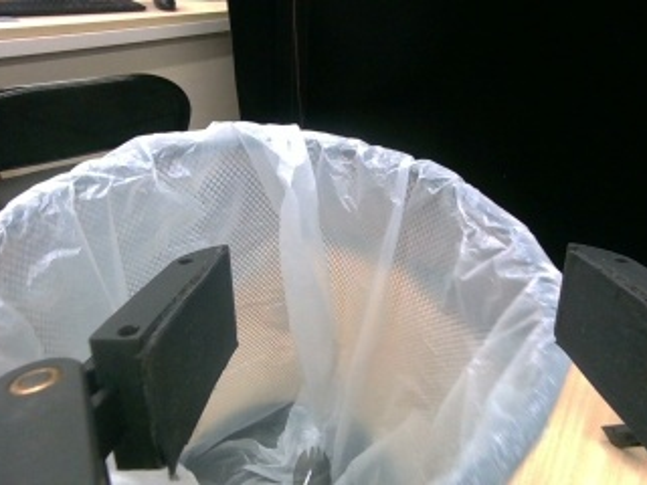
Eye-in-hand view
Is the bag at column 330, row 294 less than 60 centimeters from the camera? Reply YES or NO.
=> YES
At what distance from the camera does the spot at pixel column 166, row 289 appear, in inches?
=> 3.2 inches
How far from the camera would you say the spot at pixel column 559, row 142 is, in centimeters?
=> 91.2 centimeters
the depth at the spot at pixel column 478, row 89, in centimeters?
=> 99.0 centimeters
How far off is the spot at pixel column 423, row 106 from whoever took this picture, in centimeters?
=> 109.0 centimeters
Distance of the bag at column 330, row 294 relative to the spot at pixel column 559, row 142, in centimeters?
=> 82.0 centimeters
